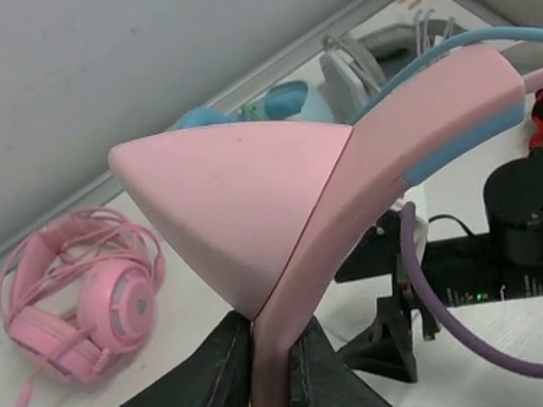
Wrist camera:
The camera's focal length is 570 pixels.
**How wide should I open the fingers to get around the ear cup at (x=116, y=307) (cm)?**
8.3

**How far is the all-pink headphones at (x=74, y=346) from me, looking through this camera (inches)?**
21.9

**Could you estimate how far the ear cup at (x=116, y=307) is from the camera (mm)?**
569

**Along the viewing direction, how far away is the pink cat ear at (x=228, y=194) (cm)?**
11.8

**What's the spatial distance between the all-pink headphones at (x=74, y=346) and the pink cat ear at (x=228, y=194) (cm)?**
49.3

